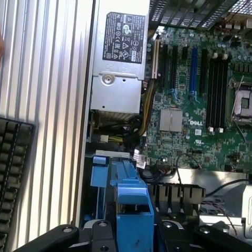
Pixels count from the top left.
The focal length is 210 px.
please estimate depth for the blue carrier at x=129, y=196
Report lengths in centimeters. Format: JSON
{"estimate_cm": 11}
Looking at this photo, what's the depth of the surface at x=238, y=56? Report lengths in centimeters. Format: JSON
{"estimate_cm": 44}
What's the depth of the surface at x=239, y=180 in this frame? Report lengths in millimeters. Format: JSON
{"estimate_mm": 386}
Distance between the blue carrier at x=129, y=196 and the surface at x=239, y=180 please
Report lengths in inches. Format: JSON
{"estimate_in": 14}
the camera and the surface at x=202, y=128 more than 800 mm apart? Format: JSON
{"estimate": false}
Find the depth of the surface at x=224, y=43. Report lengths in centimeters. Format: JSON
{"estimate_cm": 43}
